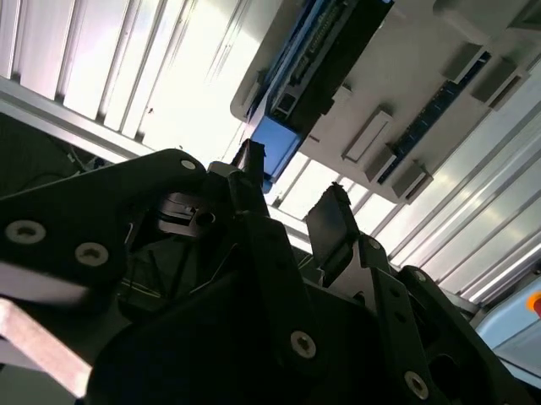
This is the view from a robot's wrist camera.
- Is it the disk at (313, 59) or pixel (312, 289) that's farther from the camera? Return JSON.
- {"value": "disk at (313, 59)"}
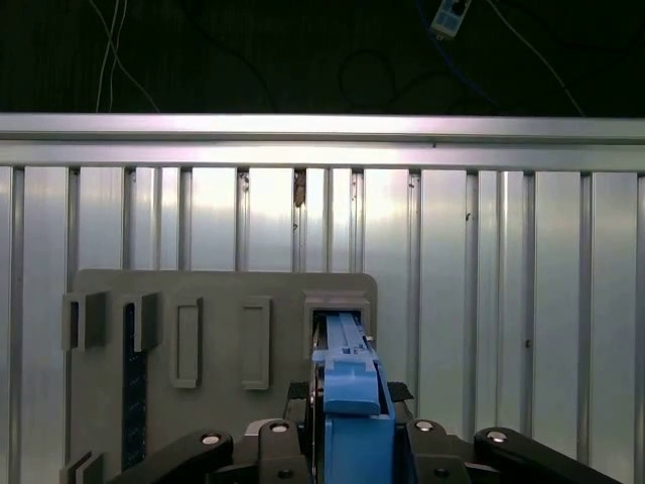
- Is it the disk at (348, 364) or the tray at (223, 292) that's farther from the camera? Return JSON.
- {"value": "tray"}
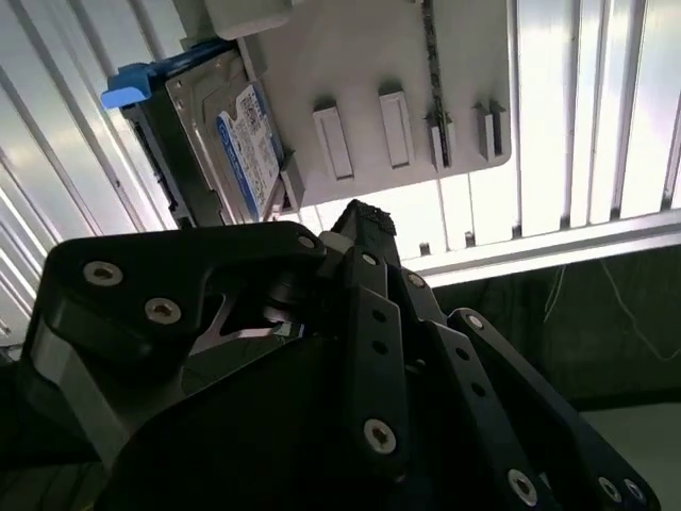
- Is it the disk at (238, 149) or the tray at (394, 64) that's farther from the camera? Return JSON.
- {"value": "tray"}
